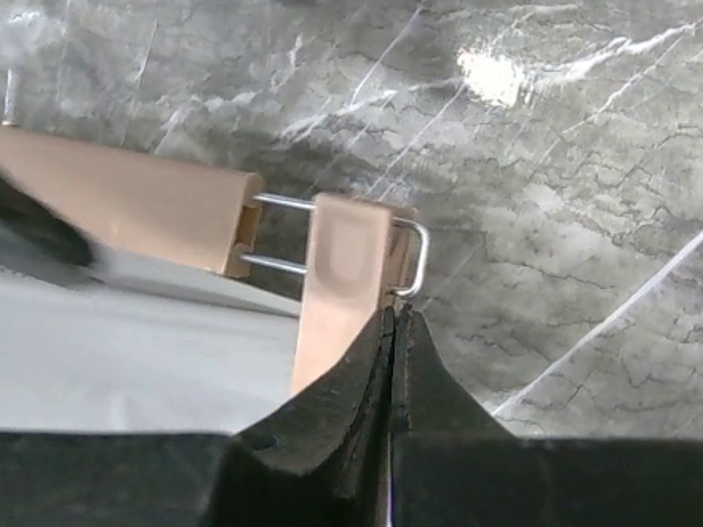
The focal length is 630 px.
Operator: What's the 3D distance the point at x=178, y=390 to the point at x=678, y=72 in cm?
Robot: 19.0 cm.
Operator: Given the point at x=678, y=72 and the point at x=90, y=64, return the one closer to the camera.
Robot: The point at x=678, y=72.
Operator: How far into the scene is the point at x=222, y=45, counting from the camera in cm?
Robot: 21.2 cm.
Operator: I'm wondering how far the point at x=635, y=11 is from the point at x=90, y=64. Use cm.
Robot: 18.3 cm.
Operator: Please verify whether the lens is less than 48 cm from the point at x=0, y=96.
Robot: Yes.
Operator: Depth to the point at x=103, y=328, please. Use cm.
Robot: 22.8 cm.
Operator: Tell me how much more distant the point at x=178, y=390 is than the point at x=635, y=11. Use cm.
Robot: 6.3 cm.
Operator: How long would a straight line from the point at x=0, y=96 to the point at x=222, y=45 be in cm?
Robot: 9.6 cm.
